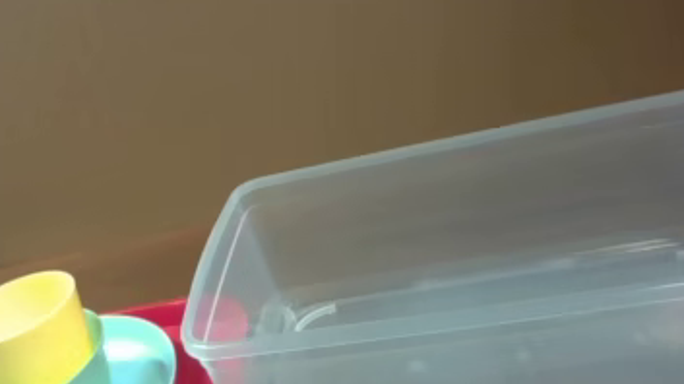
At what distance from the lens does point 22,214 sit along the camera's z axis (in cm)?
61.6

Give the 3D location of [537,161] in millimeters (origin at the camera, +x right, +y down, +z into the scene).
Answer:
(119, -18, 412)

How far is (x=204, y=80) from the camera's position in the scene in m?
0.577

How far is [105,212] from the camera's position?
0.621 meters

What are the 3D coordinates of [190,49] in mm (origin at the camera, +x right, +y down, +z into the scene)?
(-138, -129, 565)

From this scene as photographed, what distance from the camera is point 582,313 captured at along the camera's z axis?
0.249 meters

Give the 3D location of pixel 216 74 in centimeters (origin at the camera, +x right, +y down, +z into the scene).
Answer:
(-11.7, -10.8, 57.5)

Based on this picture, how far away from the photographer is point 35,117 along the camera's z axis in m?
0.578

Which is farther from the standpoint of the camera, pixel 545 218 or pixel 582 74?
pixel 582 74

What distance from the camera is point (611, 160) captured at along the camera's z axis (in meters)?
0.413

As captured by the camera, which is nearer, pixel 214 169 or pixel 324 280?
pixel 324 280

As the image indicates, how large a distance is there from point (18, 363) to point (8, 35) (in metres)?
0.351

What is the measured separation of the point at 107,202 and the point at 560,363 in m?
0.479

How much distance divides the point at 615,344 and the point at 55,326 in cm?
27.8

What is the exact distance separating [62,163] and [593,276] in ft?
1.566

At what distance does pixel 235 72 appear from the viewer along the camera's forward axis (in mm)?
576

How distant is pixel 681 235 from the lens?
0.431m

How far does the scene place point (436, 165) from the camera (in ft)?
1.346

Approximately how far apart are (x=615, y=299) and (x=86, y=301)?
43.0 cm

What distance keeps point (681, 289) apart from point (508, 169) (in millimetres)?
174

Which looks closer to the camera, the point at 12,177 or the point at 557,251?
the point at 557,251
